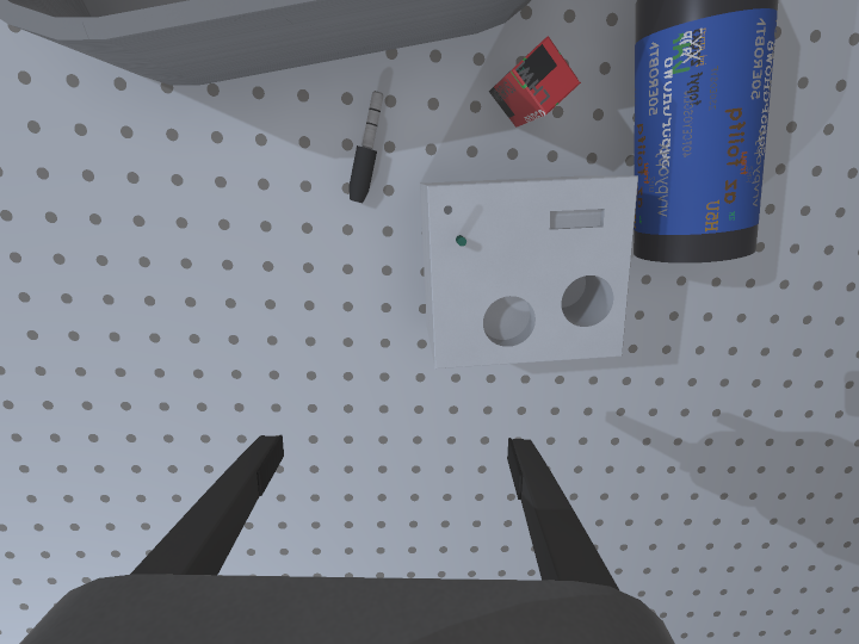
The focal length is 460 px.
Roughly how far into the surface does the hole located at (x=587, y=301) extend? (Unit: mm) ~36 mm
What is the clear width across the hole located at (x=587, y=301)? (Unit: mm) ~27 mm
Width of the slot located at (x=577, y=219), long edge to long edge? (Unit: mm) ~9 mm
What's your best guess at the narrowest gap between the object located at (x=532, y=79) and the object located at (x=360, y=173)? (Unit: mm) ~59 mm
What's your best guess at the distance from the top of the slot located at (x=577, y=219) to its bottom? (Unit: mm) ~4 mm
